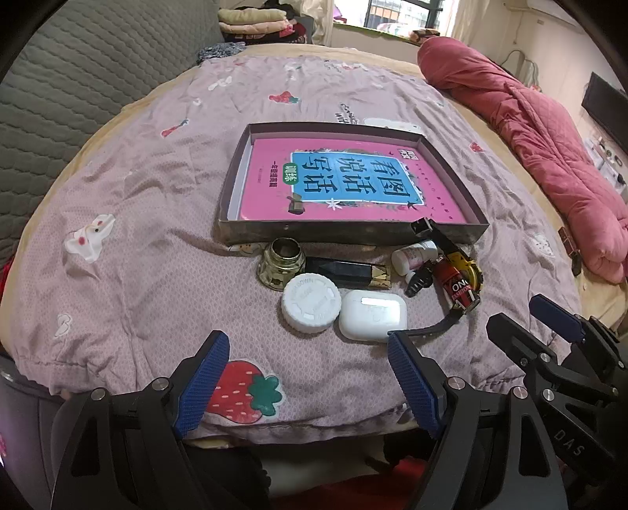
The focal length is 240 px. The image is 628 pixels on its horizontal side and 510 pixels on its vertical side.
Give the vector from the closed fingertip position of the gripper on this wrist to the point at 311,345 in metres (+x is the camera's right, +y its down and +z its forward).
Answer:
(0.001, 0.028, 0.061)

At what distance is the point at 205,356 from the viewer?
3.46 inches

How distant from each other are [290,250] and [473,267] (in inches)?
7.40

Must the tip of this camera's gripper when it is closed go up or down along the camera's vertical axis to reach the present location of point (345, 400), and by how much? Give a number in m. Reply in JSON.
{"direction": "down", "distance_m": 0.071}

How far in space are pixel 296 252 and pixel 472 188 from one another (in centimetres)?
34.3

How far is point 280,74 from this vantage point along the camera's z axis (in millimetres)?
558

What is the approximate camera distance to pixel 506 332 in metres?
0.105

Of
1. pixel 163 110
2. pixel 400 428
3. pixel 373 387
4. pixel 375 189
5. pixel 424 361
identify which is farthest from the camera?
pixel 163 110

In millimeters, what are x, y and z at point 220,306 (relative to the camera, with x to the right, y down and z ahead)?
(-76, 32, 197)

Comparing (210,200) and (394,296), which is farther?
(210,200)

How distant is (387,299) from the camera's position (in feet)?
0.656

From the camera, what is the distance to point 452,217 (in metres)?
0.272

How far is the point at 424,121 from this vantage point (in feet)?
1.529

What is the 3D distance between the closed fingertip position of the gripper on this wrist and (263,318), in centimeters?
7.8

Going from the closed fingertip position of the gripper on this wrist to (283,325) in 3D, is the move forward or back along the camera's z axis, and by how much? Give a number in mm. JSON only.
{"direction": "forward", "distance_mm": 68}

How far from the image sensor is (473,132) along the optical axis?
503 mm

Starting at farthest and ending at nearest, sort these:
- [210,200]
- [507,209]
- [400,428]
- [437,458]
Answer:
[507,209] → [210,200] → [400,428] → [437,458]

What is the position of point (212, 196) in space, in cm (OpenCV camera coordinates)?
(-11.8, -8.9, 26.8)

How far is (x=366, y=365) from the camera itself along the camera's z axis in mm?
184

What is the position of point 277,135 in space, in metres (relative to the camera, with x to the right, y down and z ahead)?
(-0.053, -0.217, 0.346)

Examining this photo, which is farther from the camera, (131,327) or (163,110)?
(163,110)

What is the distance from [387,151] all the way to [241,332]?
348 mm

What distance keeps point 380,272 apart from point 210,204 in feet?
0.663

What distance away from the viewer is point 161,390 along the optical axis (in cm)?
6.5

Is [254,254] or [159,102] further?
[159,102]

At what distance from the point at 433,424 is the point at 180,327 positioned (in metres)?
0.193

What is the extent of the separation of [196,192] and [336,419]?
0.295m
